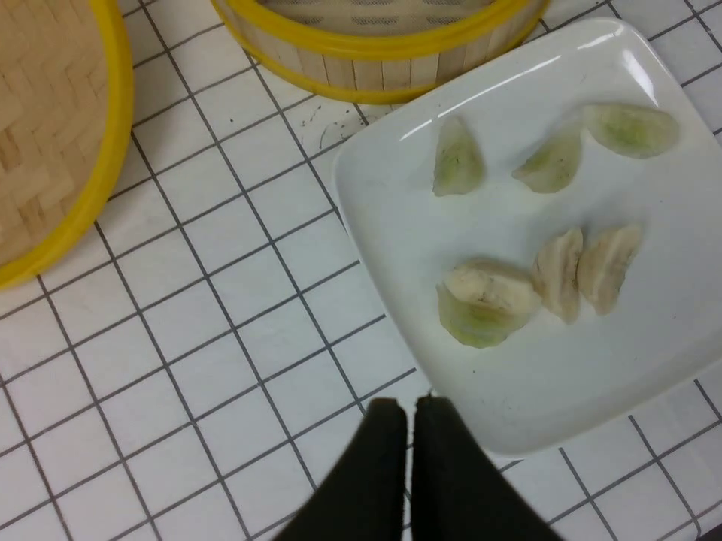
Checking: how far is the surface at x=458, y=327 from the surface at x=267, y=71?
8.8 inches
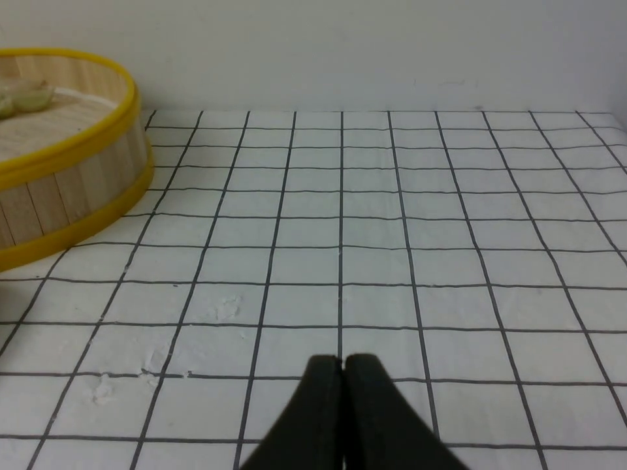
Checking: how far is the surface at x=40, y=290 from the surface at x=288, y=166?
8.9 inches
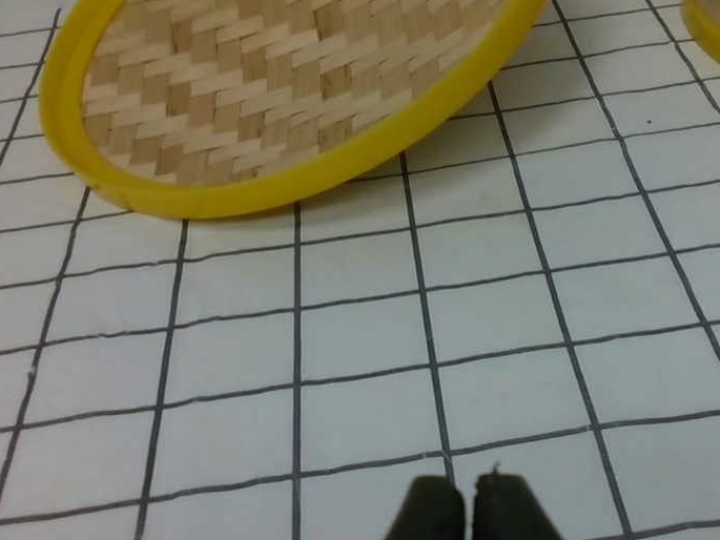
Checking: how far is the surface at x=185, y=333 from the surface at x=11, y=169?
6.3 inches
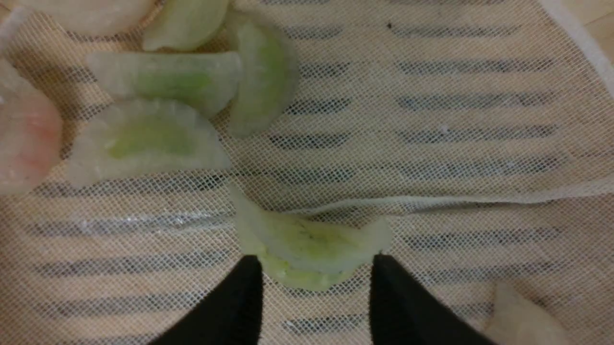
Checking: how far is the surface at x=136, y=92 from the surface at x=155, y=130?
0.6 inches
